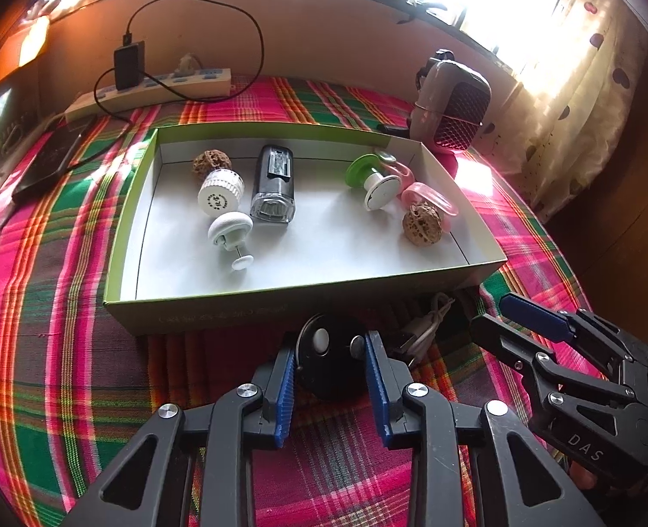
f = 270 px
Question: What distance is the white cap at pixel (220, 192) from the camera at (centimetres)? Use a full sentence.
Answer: The camera is separated from the white cap at pixel (220, 192) by 14.5 cm.

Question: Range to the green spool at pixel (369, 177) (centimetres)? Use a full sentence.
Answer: The camera is separated from the green spool at pixel (369, 177) by 18.9 cm.

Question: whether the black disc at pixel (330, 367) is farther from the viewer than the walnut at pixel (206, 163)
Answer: nope

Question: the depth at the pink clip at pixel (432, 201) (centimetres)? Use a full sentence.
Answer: The distance between the lens and the pink clip at pixel (432, 201) is 19.5 cm.

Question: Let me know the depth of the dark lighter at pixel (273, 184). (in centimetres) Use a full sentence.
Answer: The scene depth at the dark lighter at pixel (273, 184) is 16.0 cm.

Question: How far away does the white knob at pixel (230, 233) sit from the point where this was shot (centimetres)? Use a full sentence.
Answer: The camera sees the white knob at pixel (230, 233) at a depth of 13.4 cm.

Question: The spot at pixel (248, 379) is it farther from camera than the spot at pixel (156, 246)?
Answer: nope

